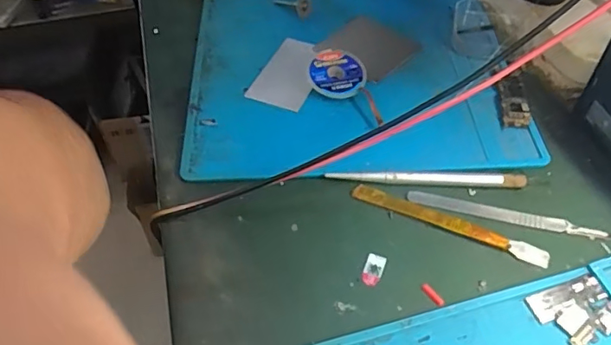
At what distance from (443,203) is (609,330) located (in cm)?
11.1

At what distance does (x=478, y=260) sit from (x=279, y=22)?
0.672 feet

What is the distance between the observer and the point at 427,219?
12.51 inches

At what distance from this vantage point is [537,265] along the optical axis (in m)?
0.300

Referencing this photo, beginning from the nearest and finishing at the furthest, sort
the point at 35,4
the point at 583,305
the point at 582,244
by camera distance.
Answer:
the point at 583,305
the point at 582,244
the point at 35,4

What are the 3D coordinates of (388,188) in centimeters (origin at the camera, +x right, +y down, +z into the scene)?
(5.4, 1.0, 33.6)

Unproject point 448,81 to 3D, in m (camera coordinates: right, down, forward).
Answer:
(0.111, -0.071, 0.400)

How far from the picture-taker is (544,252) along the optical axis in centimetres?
30.4

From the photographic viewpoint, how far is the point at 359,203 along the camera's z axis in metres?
0.330

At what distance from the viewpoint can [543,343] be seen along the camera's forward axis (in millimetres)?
268

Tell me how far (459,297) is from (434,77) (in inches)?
7.17

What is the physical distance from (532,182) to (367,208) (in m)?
0.111

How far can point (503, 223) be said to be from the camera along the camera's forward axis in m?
0.317

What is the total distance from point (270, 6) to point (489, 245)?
0.679 ft

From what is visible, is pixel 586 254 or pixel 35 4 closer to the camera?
pixel 586 254

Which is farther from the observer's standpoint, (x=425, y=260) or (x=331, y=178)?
(x=331, y=178)

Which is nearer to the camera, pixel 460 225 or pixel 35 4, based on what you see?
pixel 460 225

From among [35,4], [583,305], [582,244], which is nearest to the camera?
[583,305]

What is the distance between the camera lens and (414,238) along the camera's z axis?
31.1 cm

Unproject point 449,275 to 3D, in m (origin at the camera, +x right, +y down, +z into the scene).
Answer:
(0.082, 0.058, 0.294)

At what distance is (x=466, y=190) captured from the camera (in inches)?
13.20

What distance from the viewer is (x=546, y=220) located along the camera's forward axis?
1.040ft
